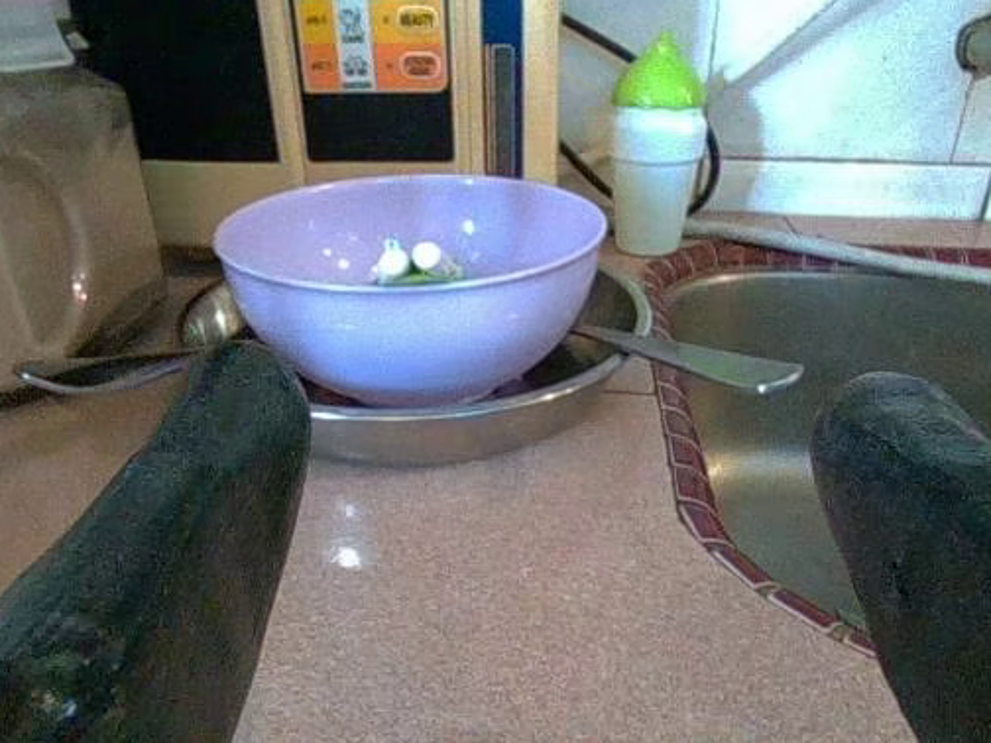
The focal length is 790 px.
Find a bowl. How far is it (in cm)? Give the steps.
Position in the image: (382, 344)
Edges: (233, 290), (588, 290)
Size in the image = 588 − 233 = 355 px
Actual size ≈ 12.3 cm
Depth = focal length × actual size ÷ size in the image = 790 × 12.3 ÷ 355 = 27.4 cm
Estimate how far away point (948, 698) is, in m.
0.074
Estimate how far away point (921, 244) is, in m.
0.488
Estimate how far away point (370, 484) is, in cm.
26.4
